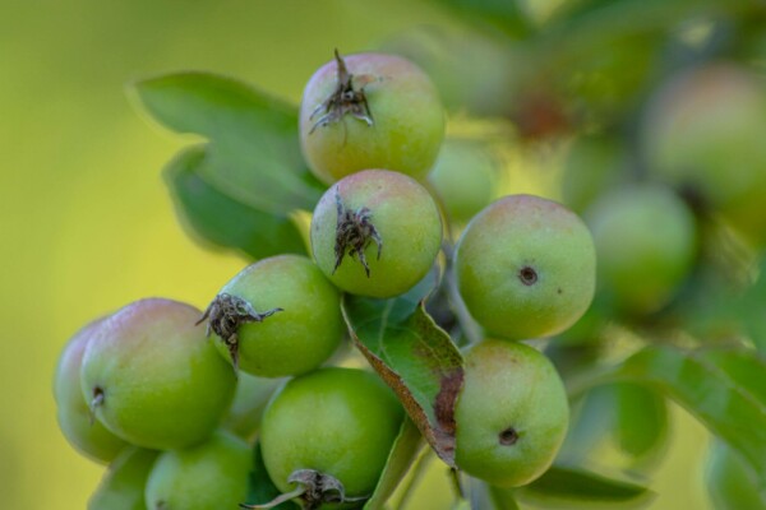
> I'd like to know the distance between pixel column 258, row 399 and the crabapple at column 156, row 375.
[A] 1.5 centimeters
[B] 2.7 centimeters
B
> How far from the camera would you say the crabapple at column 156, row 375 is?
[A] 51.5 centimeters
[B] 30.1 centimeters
B
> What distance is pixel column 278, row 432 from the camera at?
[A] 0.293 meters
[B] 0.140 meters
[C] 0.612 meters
A
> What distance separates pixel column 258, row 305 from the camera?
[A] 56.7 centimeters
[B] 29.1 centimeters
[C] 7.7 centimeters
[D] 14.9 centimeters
B
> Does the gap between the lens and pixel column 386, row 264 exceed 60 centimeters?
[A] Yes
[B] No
B
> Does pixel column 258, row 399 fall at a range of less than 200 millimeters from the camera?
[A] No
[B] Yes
A
